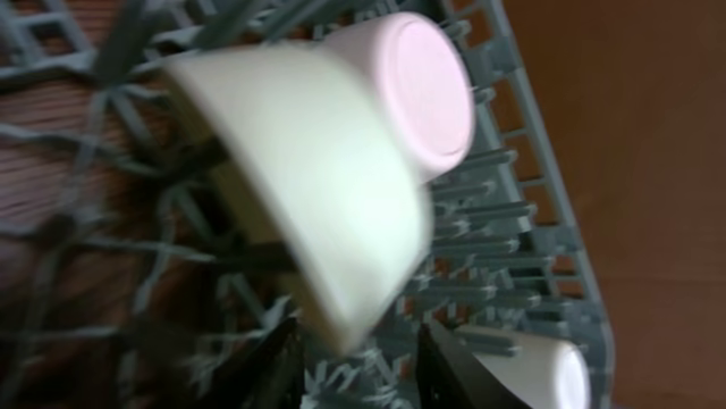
(1) Give the straight-line distance between the white bowl at (235, 84) and the tool tip.
Solution: 3.4 inches
